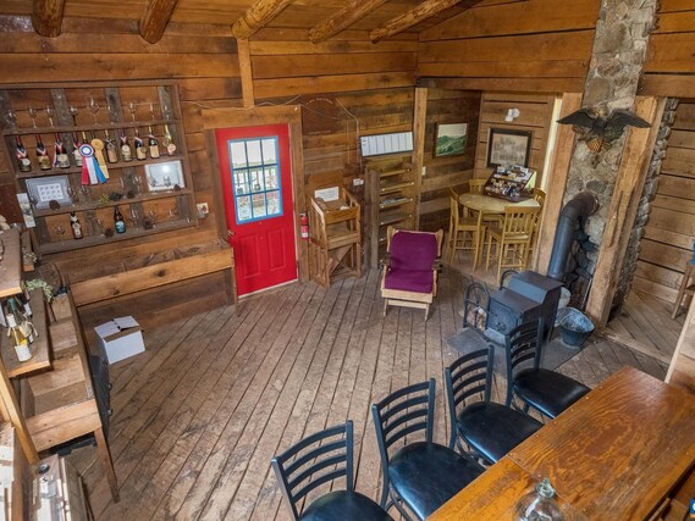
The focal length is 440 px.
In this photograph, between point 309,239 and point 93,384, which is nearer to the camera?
point 93,384

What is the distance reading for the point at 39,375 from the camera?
273 cm

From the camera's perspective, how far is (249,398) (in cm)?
342

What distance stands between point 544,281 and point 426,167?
103 inches

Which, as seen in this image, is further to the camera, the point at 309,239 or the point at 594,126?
the point at 309,239

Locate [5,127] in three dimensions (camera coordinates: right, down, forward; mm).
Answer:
(-2524, -983, 3235)

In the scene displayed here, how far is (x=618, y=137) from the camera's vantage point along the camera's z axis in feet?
11.9

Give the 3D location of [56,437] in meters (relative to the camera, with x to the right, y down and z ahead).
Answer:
(-1.54, 0.94, 2.32)

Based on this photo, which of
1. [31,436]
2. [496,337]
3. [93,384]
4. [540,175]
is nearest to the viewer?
[31,436]

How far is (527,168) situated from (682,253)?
2164 millimetres

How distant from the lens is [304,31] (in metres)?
4.34

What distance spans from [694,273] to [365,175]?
3510 millimetres

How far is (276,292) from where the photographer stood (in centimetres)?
511

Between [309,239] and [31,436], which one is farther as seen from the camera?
[309,239]

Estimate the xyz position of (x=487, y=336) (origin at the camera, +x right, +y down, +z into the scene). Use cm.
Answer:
(128, 69, 403)

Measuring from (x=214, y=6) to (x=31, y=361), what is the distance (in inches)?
114

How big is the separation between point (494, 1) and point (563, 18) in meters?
0.78

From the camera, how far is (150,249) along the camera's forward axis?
163 inches

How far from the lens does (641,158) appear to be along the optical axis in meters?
3.66

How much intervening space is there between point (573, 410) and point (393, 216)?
3.73 m

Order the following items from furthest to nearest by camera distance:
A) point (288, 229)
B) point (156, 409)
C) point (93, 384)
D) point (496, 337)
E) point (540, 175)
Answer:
point (540, 175) > point (288, 229) > point (496, 337) > point (156, 409) > point (93, 384)

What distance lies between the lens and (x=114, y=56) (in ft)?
11.4

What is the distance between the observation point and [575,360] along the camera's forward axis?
3863 millimetres
